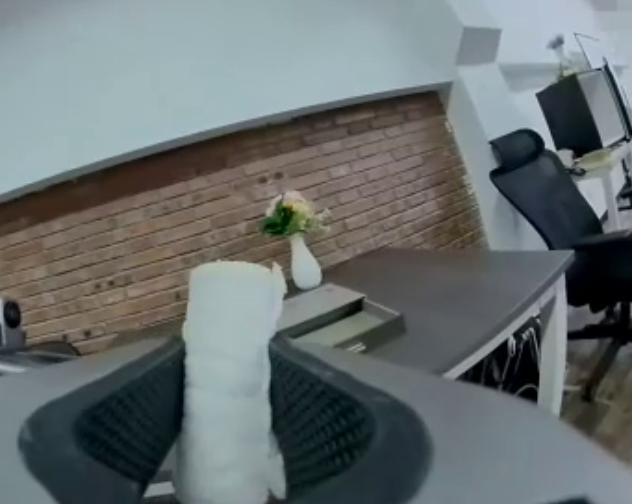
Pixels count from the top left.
### Point to the roll, then give the depth in cm. Don't guess: give "skip" if it isn't shown.
(x=234, y=323), 10.2 centimeters

### Estimate how far from the lens pixel (x=373, y=208) is. [cm]
118.8

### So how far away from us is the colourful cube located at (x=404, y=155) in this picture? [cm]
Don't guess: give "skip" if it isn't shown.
skip

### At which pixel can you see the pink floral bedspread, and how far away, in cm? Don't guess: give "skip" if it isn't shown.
skip

### distance camera pixel (x=443, y=308)
[cm]
53.8

